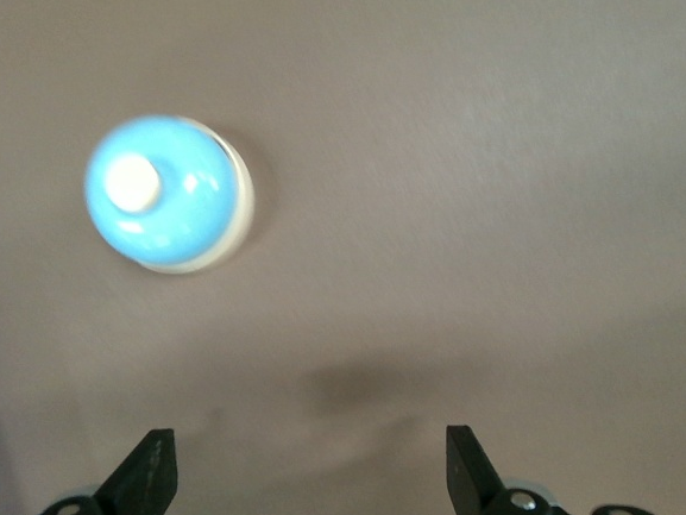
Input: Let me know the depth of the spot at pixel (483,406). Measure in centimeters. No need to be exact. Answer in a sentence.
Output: The estimated depth of the spot at pixel (483,406) from the camera is 19 centimeters.
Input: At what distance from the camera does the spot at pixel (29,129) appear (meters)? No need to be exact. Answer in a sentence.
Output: From where the picture was taken, the spot at pixel (29,129) is about 0.21 meters away.
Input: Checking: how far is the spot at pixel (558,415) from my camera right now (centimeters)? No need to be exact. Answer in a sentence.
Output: The spot at pixel (558,415) sits 19 centimeters from the camera.
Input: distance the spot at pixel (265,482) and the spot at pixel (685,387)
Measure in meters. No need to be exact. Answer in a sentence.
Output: Between the spot at pixel (265,482) and the spot at pixel (685,387), the distance is 0.18 meters.
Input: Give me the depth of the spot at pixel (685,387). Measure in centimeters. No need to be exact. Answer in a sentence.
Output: The spot at pixel (685,387) is at a depth of 19 centimeters.
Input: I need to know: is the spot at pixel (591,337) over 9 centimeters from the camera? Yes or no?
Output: yes
